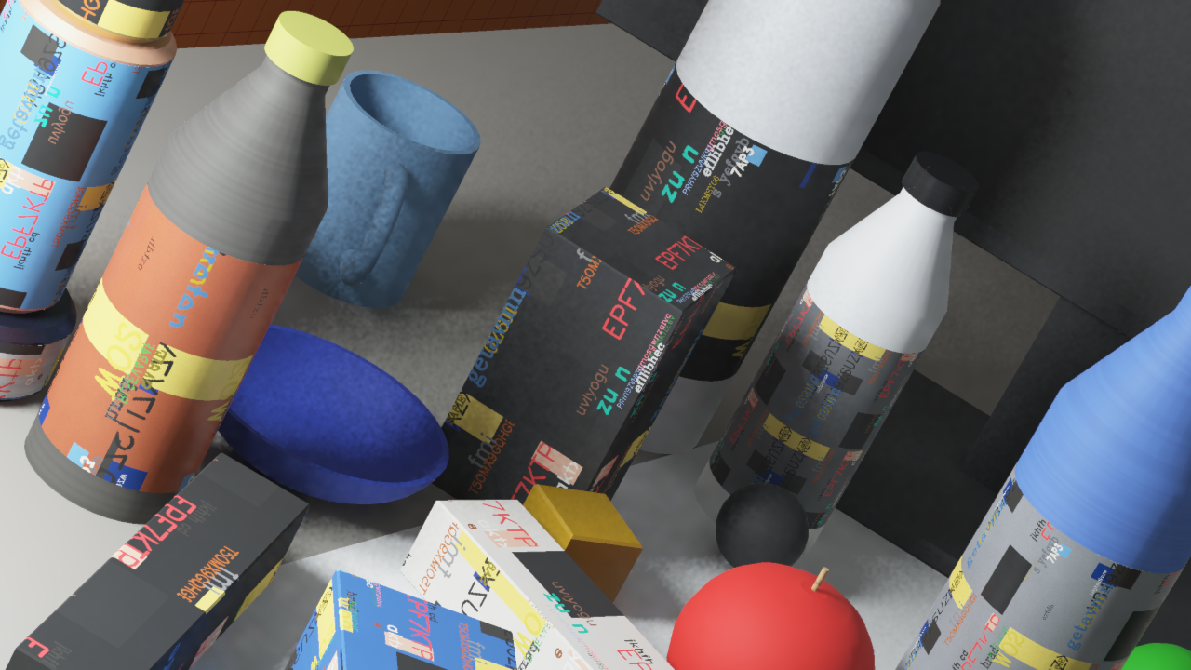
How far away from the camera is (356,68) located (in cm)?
215.7

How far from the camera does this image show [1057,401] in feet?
5.560

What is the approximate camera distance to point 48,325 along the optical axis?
5.608 ft

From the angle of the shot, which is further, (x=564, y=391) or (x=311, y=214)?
(x=564, y=391)

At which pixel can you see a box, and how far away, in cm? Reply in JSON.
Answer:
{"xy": [582, 355], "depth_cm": 178.0}

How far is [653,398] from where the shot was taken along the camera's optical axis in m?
1.818

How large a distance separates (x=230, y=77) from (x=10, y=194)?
0.415m

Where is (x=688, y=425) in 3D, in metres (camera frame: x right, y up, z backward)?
(0.041, -0.040, -1.941)

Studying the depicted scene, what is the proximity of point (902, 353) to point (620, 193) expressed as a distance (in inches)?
5.71

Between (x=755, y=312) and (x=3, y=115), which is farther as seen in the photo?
(x=755, y=312)

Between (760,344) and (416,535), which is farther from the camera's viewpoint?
(760,344)

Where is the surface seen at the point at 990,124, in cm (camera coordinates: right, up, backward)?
(17.8, 9.5, -198.6)

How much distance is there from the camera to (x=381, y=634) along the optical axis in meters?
1.541

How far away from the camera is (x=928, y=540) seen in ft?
6.455

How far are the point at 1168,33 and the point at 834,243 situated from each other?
19.2cm

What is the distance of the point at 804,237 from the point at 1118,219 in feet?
0.525

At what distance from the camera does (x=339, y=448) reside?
1802mm

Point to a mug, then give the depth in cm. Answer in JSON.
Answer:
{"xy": [385, 186], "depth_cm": 188.2}

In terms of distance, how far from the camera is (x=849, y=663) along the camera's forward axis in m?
1.706
